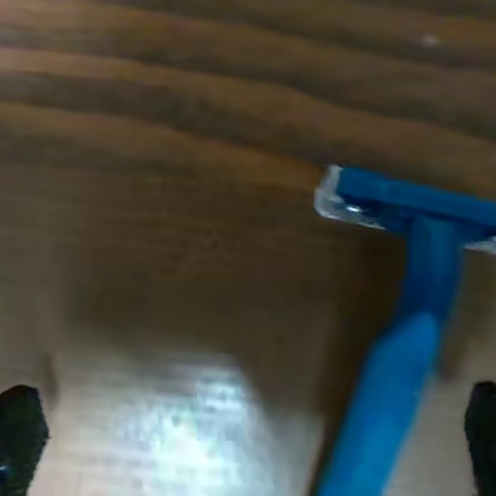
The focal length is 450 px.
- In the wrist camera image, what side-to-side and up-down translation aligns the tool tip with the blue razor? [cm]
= 4.1 right; 3.8 up
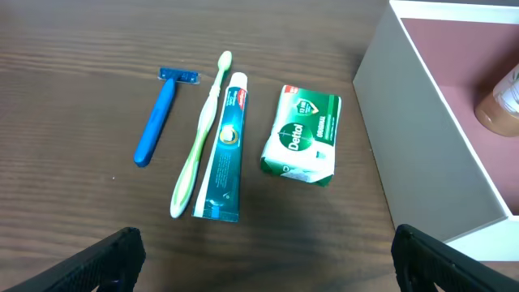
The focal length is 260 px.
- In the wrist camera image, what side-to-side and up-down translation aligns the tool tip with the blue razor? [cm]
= 9.1 left; 1.8 up
